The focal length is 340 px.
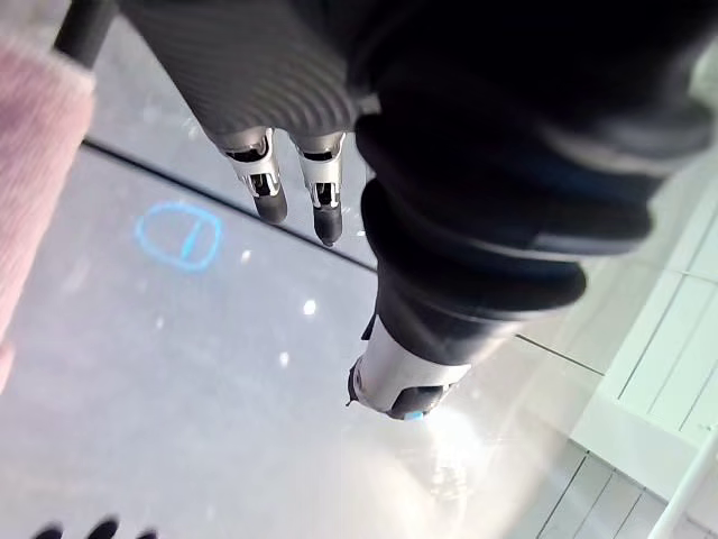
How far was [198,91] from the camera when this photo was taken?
78 millimetres

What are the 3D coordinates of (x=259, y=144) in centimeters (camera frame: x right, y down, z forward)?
(-3.7, -4.7, 11.7)

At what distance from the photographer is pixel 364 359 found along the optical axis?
0.386 feet

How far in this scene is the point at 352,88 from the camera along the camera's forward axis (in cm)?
6.3

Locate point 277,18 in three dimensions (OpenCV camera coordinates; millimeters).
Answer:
(-13, -39, 51)

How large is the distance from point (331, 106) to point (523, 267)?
0.051 m

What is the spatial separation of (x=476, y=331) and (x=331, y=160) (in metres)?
0.098

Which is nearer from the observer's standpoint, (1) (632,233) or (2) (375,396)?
(1) (632,233)

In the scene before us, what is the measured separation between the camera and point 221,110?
8.4cm

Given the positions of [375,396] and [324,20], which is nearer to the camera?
[324,20]

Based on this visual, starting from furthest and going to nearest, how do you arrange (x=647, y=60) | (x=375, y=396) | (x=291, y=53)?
1. (x=375, y=396)
2. (x=291, y=53)
3. (x=647, y=60)

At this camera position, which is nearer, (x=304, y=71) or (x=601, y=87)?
(x=601, y=87)

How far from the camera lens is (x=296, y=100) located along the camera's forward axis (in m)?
0.076

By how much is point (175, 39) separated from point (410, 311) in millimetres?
68

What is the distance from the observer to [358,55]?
5.6 centimetres

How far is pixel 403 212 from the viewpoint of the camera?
0.198 ft

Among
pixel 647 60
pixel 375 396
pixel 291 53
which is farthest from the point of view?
pixel 375 396

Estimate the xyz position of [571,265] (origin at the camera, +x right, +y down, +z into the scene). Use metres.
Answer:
(0.039, -0.003, 0.065)

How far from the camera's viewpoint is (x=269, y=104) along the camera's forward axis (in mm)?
80

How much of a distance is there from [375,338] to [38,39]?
19.2cm

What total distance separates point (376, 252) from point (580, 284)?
4.1 cm

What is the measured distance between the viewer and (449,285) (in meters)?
0.061

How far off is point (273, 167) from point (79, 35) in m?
0.078
